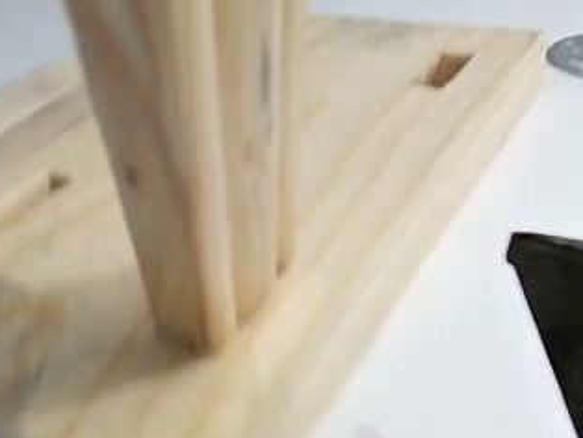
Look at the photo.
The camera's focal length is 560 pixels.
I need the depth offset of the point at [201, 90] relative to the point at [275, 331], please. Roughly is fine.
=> -4 cm
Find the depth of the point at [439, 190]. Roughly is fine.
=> 17 cm
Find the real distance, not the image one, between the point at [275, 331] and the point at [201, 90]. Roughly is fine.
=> 6 cm
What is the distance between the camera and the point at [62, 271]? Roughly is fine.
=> 14 cm
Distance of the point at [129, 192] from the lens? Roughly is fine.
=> 10 cm
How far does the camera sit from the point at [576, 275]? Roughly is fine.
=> 8 cm
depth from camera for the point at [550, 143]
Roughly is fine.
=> 22 cm
